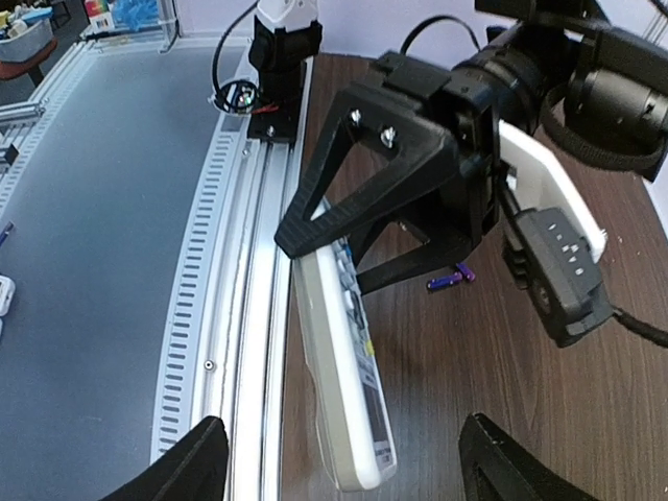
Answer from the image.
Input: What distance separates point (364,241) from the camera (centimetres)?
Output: Looking through the camera, point (364,241) is about 20.0cm away.
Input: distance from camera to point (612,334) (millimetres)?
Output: Seen from the camera, point (612,334) lies at a depth of 384mm.
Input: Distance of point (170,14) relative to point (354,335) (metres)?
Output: distance from point (354,335) to point (170,14) is roughly 0.722m
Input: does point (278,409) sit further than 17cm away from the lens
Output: yes
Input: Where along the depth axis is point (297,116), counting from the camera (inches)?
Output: Looking through the camera, point (297,116) is about 18.9in away.
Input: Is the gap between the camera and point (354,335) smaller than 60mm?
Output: no
